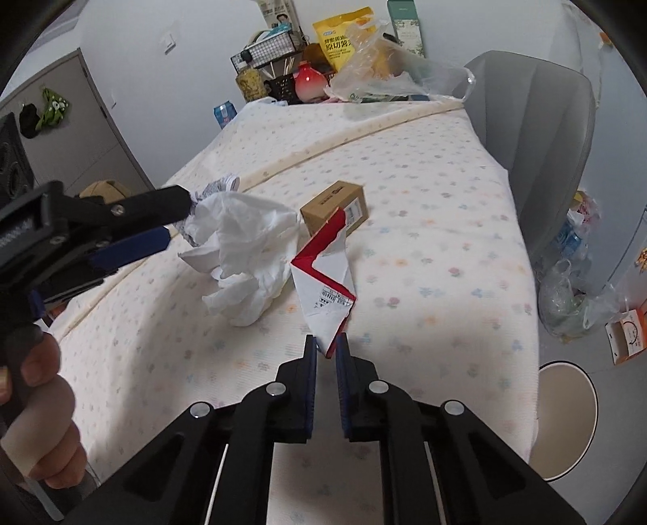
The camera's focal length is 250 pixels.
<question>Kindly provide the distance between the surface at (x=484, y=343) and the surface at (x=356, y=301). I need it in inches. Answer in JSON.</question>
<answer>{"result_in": 3.3}</answer>
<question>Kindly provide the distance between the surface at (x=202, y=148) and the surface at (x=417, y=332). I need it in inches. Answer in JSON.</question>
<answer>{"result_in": 59.2}</answer>
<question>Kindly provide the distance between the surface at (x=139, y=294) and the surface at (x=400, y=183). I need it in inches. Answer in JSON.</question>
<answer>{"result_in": 12.6}</answer>
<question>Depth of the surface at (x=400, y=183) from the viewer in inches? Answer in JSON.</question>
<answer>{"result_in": 8.8}</answer>
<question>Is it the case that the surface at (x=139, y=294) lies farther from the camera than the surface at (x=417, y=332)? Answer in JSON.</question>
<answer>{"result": true}</answer>
